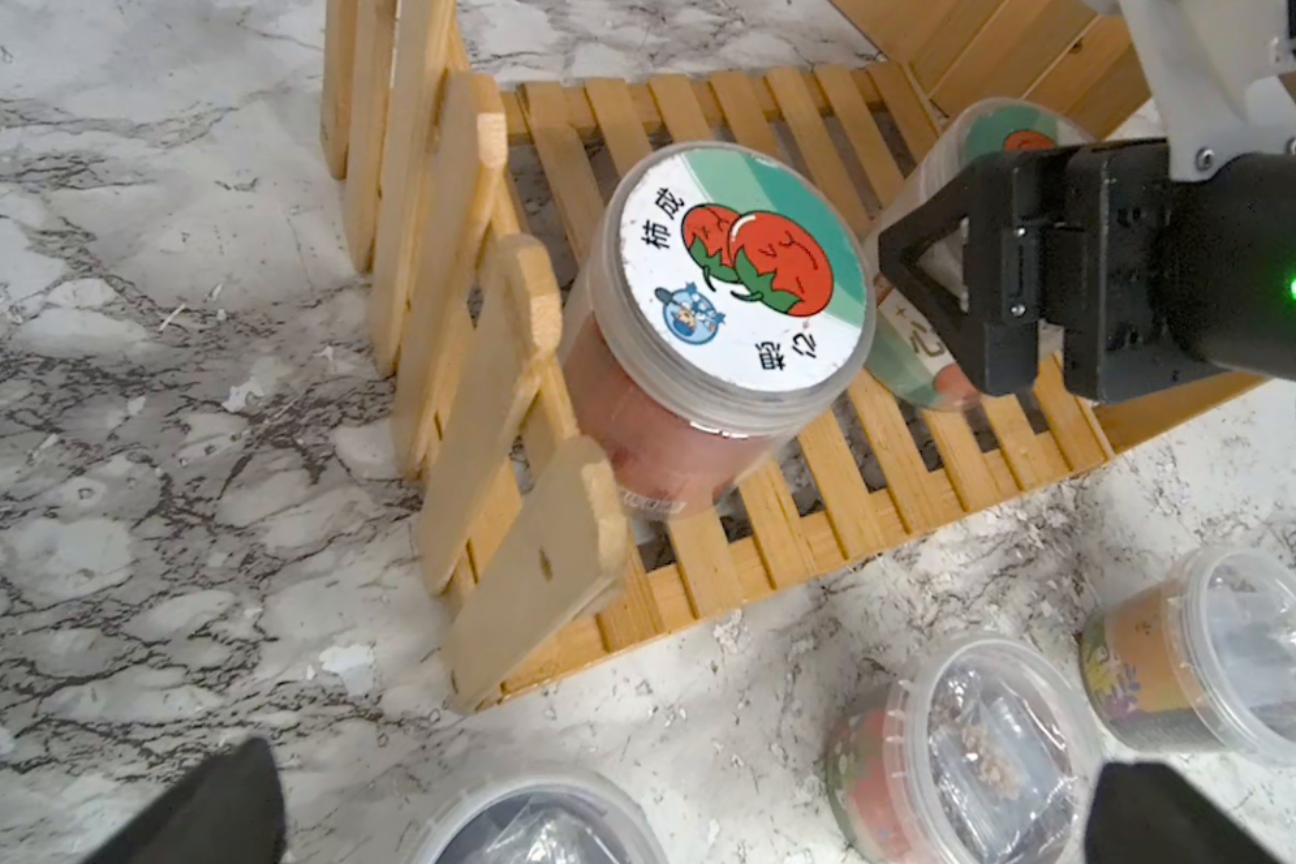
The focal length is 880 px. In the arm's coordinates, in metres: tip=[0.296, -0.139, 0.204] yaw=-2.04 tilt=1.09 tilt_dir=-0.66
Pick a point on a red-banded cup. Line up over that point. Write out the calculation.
Red-banded cup: pixel (964, 774)
Where the gripper would land: (481, 863)
Error right in the image ~ 0.134 m
Error up in the image ~ 0.022 m
Image right, in the arm's axes = (cos(yaw), sin(yaw)) = (cos(-2.04), sin(-2.04)) = (-0.452, -0.892)
Image up, in the arm's axes = (-sin(yaw), cos(yaw)) = (0.892, -0.452)
Move = error right * image right + error up * image up = 0.134 * (-0.452, -0.892) + 0.022 * (0.892, -0.452) = (-0.041, -0.129) m
Goal = tip + move = (0.296, -0.139) + (-0.041, -0.129) = (0.255, -0.268) m
Distance to move = sqrt((-0.041)**2 + (-0.129)**2) = 0.135 m
Lined up before the move (within 0.02 m)? 0.135 >= 0.02, so no
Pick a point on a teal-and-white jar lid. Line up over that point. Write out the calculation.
Teal-and-white jar lid: pixel (730, 293)
Where the gripper would land: (481, 863)
Error right in the image ~ 0.043 m
Error up in the image ~ 0.123 m
Image right, in the arm's axes = (cos(yaw), sin(yaw)) = (cos(-2.04), sin(-2.04)) = (-0.452, -0.892)
Image up, in the arm's axes = (-sin(yaw), cos(yaw)) = (0.892, -0.452)
Move = error right * image right + error up * image up = 0.043 * (-0.452, -0.892) + 0.123 * (0.892, -0.452) = (0.090, -0.094) m
Goal = tip + move = (0.296, -0.139) + (0.090, -0.094) = (0.386, -0.233) m
Distance to move = sqrt(0.090**2 + (-0.094)**2) = 0.130 m
Lined up before the move (within 0.02 m)? 0.130 >= 0.02, so no
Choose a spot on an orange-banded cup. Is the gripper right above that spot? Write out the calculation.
Orange-banded cup: pixel (1211, 660)
Where the gripper would land: (481, 863)
Error right in the image ~ 0.236 m
Error up in the image ~ 0.058 m
Image right, in the arm's axes = (cos(yaw), sin(yaw)) = (cos(-2.04), sin(-2.04)) = (-0.452, -0.892)
Image up, in the arm's axes = (-sin(yaw), cos(yaw)) = (0.892, -0.452)
Move = error right * image right + error up * image up = 0.236 * (-0.452, -0.892) + 0.058 * (0.892, -0.452) = (-0.055, -0.237) m
Goal = tip + move = (0.296, -0.139) + (-0.055, -0.237) = (0.241, -0.376) m
Distance to move = sqrt((-0.055)**2 + (-0.237)**2) = 0.243 m
Lined up (within 0.02 m)? 0.243 >= 0.02, so no
